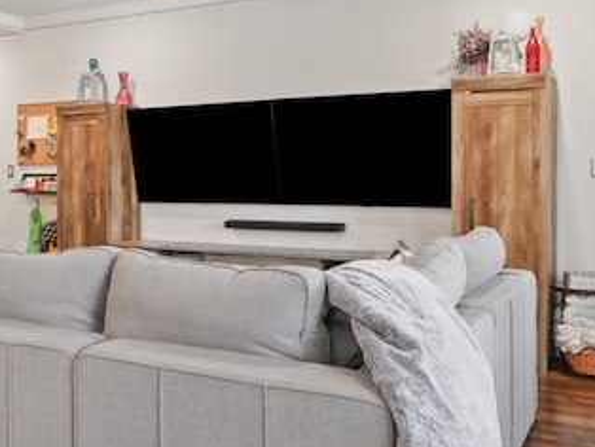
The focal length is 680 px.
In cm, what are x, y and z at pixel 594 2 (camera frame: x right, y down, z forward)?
(186, -138, 421)

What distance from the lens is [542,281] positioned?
3.94 metres

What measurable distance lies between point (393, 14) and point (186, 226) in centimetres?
234

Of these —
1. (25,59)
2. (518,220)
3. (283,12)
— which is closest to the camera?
(518,220)

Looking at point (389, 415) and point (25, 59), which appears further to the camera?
point (25, 59)

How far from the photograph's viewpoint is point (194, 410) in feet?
5.21

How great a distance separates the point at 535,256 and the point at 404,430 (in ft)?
9.35

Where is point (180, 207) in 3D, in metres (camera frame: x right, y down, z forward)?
(-0.96, -0.14, 5.63)

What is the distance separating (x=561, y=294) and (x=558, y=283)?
21cm

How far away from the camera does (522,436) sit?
2.71 m

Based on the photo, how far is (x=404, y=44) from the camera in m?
4.75

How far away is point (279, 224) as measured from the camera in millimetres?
5173

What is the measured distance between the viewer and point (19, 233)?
21.0 feet

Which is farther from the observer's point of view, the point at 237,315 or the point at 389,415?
the point at 237,315

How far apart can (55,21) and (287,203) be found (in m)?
2.88

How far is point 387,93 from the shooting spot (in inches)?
184

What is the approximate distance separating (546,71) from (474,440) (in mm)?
3086

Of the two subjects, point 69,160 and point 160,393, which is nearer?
point 160,393

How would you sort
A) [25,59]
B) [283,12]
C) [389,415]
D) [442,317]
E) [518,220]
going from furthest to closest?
[25,59]
[283,12]
[518,220]
[442,317]
[389,415]

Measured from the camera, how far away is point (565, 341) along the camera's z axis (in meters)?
3.99

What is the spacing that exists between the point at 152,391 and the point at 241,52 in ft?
13.5

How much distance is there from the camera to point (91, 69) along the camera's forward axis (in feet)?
18.8

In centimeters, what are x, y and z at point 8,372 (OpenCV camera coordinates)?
(-78, 40, 185)
